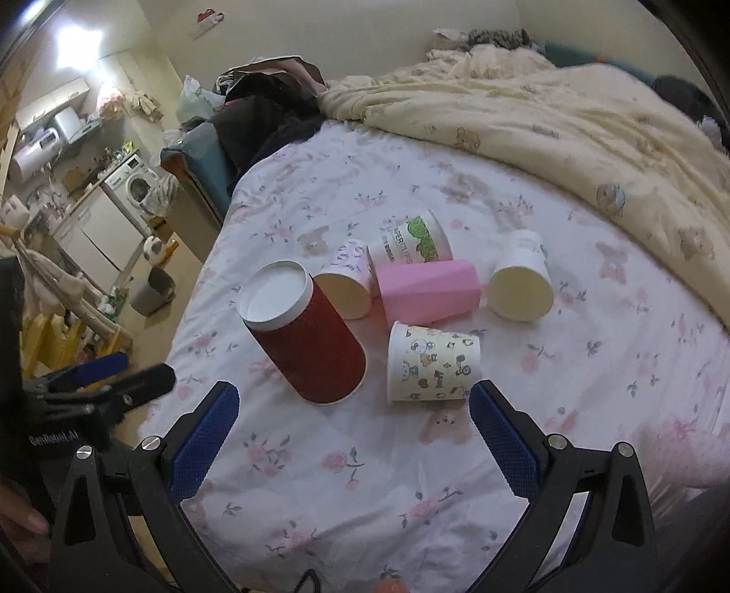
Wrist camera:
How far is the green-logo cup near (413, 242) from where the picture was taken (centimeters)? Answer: 28
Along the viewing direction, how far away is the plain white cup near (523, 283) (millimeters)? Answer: 222
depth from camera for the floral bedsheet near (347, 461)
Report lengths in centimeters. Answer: 22
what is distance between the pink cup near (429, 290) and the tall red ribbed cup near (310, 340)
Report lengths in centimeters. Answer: 12
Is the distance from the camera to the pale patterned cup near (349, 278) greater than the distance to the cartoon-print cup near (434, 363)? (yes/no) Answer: Yes.
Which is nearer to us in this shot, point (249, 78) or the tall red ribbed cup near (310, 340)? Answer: tall red ribbed cup near (310, 340)
